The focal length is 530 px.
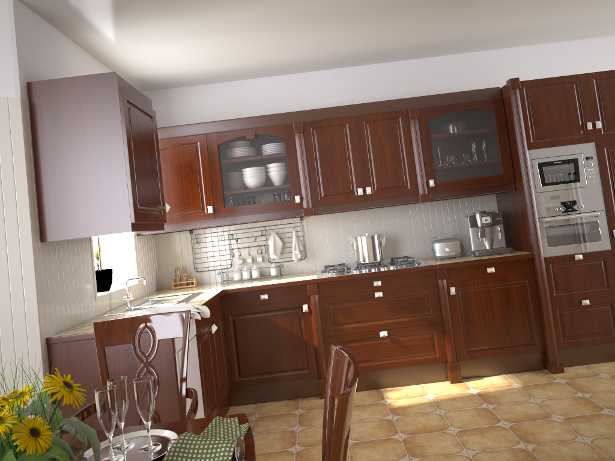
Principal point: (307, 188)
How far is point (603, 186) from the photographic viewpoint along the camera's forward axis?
147 inches

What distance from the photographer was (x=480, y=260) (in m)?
3.66

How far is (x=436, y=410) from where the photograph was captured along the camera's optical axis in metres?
3.16

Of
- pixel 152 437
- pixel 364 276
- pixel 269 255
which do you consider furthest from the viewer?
pixel 269 255

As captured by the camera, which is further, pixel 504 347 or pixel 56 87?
pixel 504 347

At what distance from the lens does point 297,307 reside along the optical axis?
3.70 metres

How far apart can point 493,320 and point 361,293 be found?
93 cm

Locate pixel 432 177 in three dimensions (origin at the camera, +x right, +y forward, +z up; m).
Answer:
(0.91, 3.87, 0.08)

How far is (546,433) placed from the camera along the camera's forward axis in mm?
2688

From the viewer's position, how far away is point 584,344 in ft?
12.0

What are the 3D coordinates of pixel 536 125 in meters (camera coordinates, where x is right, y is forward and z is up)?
(1.62, 3.76, 0.44)

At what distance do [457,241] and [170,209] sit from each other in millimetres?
2137

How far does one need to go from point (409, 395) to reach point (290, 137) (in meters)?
1.95

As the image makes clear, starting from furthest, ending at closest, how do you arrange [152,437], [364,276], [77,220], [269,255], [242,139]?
[269,255], [242,139], [364,276], [77,220], [152,437]

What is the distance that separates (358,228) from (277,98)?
4.15 ft

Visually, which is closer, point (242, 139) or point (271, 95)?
point (242, 139)

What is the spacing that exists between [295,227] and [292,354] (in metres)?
1.05

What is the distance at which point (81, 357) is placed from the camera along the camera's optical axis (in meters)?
2.46

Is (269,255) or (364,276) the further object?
(269,255)

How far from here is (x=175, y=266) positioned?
14.1 ft

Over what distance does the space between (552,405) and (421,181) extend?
64.1 inches

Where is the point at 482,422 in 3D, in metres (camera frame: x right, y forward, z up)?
(0.96, 2.91, -1.29)

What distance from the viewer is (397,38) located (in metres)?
3.83
